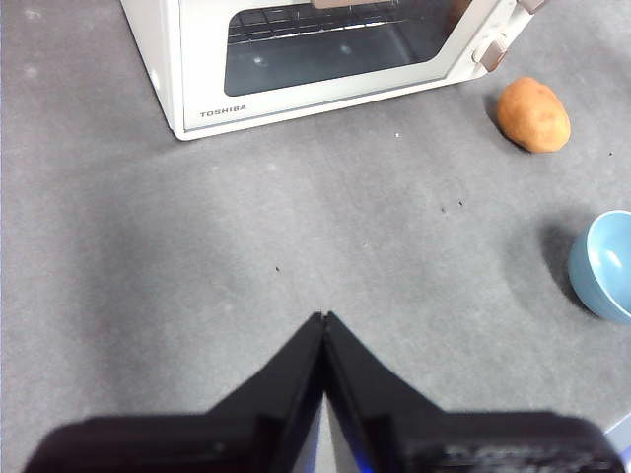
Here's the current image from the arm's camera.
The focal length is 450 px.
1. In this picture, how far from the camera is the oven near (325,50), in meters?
0.485 meters
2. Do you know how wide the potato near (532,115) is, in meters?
0.096 meters
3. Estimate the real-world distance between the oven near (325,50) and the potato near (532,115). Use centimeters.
24.3 centimeters
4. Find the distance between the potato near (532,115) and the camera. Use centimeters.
50.6 centimeters
